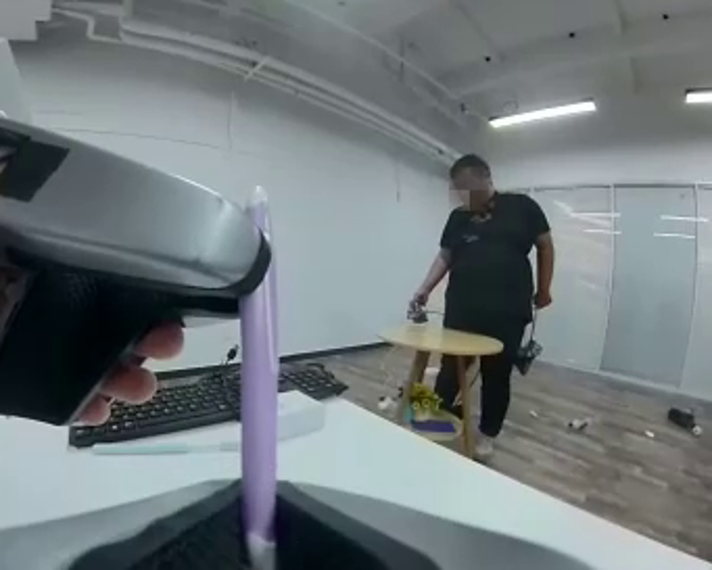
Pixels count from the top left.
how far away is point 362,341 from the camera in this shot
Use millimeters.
3937
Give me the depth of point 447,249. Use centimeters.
177.7
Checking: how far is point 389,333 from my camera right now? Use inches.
61.1
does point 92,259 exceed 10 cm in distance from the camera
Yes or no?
No
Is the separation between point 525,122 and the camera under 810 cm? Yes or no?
Yes
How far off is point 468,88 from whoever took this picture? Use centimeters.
389.4
